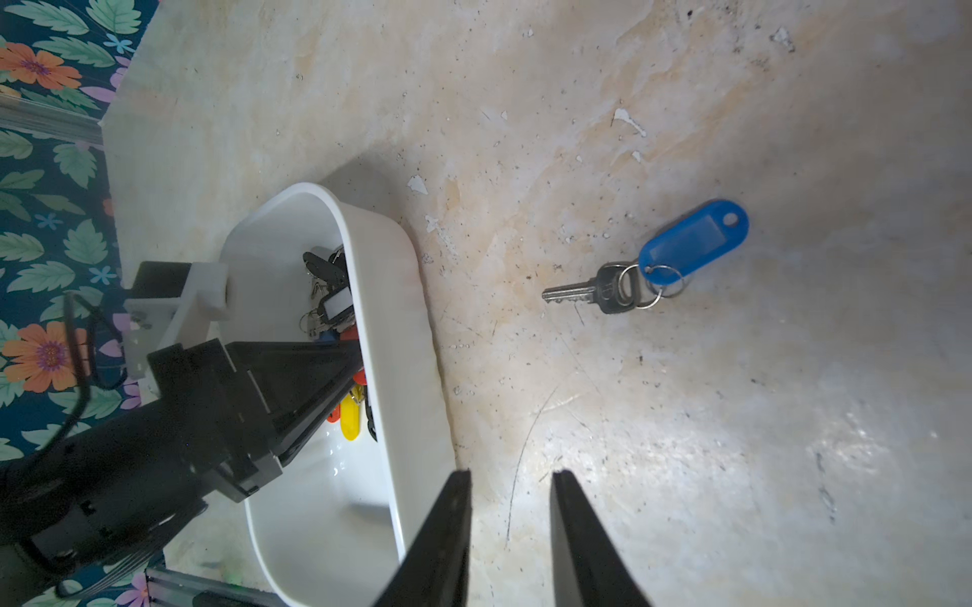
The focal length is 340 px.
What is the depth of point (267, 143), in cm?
33.1
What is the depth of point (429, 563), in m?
0.062
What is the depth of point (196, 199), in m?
0.413
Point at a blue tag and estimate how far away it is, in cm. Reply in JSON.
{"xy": [710, 232], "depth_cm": 15.3}
